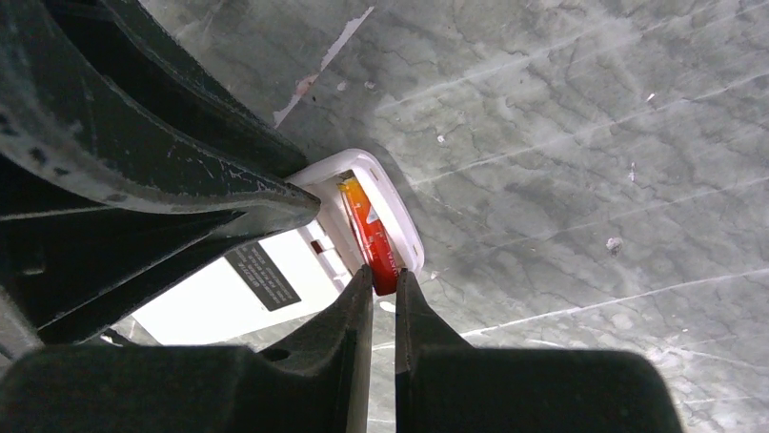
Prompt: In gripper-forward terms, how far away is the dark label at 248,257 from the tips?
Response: 1.2 centimeters

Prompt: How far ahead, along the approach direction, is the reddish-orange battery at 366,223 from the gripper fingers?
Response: 1.3 centimeters

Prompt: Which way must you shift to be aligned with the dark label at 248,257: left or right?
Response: left

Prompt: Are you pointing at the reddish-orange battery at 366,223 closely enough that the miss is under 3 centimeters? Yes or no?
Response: yes

